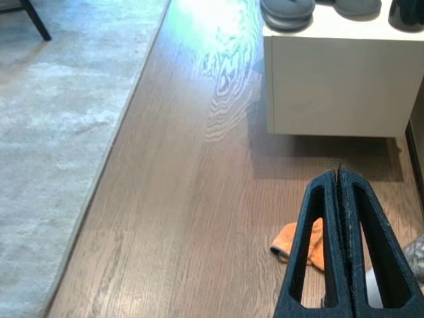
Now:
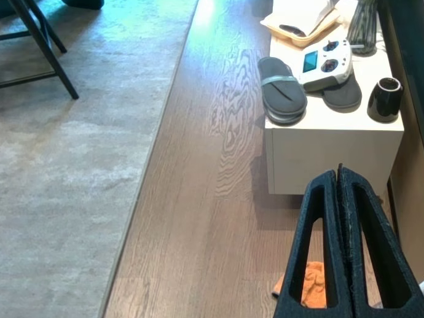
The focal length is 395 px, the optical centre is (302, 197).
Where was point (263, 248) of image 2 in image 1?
[261, 198]
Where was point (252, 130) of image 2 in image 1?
[249, 74]
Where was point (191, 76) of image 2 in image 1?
[181, 20]
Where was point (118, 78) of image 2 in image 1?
[98, 21]
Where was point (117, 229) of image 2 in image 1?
[86, 176]
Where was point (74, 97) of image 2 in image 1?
[46, 38]
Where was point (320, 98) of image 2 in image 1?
[330, 6]
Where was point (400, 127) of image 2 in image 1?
out of view
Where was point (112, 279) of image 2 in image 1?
[77, 231]
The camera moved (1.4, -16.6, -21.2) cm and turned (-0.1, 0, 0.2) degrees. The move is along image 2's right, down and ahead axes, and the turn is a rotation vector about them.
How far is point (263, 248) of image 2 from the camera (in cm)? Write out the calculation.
Match in image 1: (261, 198)
Lens distortion: small
With the camera's turn undone = (261, 198) rotated by (0.1, 0, -0.2) degrees = (261, 197)
Shift in y = 197 - 248 = -51 px
Pixels from centre = 197 - 197 = 0 px
Depth = (focal length * move down - pixels from centre * move ahead) / shift = (395 * (-16.6) - 0 * (-21.2)) / (-51) = (-6557 - 0) / (-51) = -6557 / (-51) = 128.6 cm
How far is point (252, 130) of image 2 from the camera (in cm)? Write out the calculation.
Match in image 1: (249, 74)
Lens distortion: small
With the camera's turn undone = (249, 74) rotated by (0.1, 0, -0.2) degrees = (249, 73)
Shift in y = 73 - 130 = -57 px
Pixels from centre = 73 - 197 = -124 px
Depth = (focal length * move down - pixels from centre * move ahead) / shift = (395 * (-16.6) - (-124) * (-21.2)) / (-57) = (-6557 - 2628.8) / (-57) = -9185.8 / (-57) = 161.2 cm
